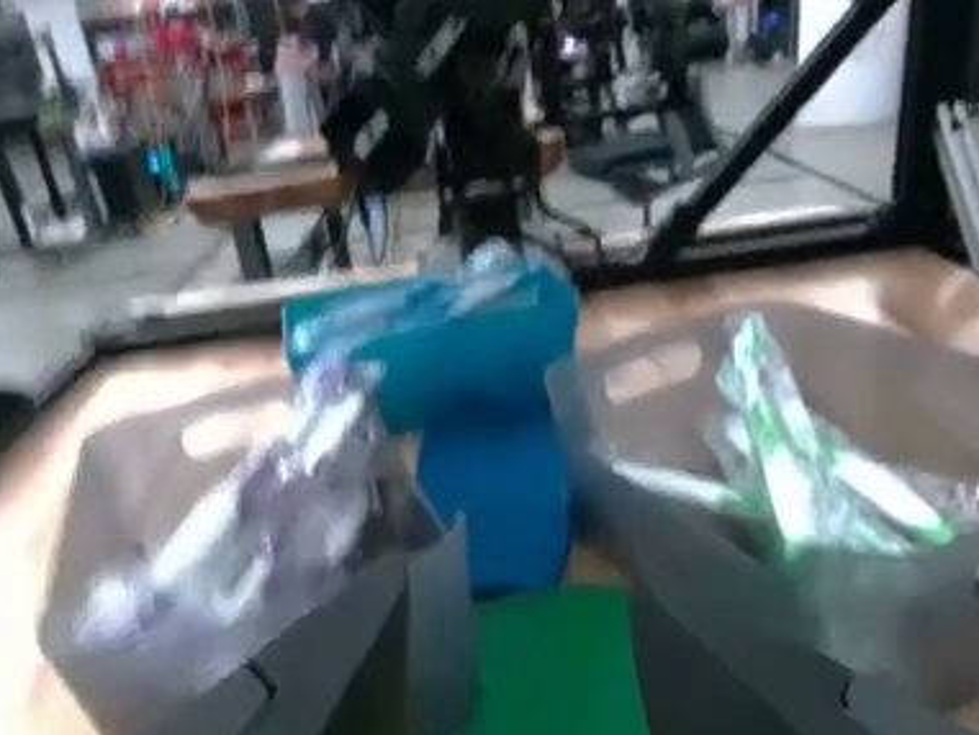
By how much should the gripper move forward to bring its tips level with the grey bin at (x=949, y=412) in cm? 23.0
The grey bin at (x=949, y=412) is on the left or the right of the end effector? right
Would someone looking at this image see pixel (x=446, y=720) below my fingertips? yes
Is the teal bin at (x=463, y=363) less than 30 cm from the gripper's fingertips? no
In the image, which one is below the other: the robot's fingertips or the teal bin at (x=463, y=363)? the robot's fingertips
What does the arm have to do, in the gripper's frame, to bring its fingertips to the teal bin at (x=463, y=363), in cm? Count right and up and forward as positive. [-0.4, -6.1, 41.8]
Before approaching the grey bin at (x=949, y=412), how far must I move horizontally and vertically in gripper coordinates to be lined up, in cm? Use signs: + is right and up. [19.3, -3.8]
